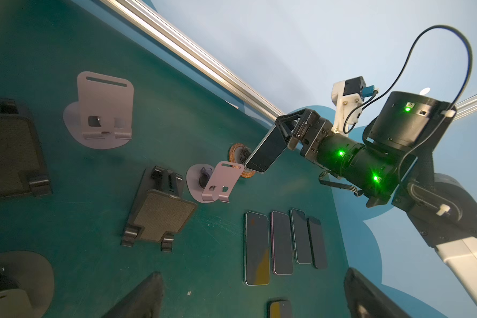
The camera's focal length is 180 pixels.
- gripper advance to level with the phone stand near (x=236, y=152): 0.377 m
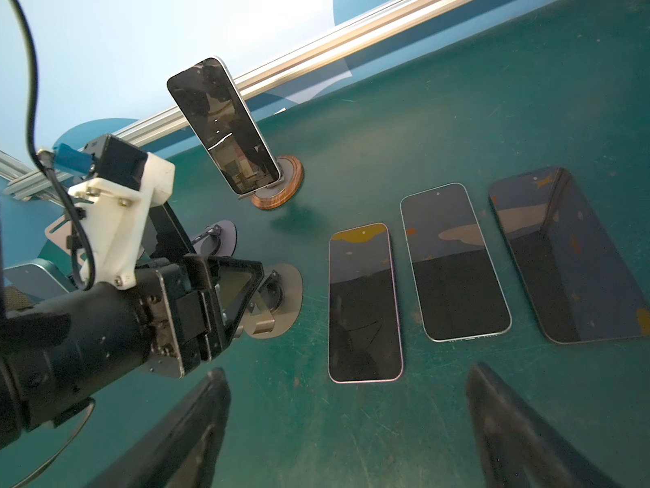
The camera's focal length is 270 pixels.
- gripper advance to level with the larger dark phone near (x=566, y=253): 0.133 m
